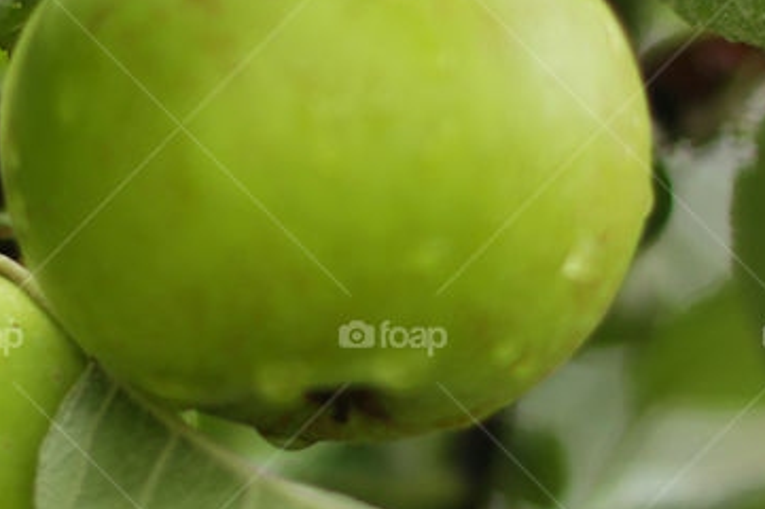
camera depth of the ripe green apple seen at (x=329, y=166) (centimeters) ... 30.1
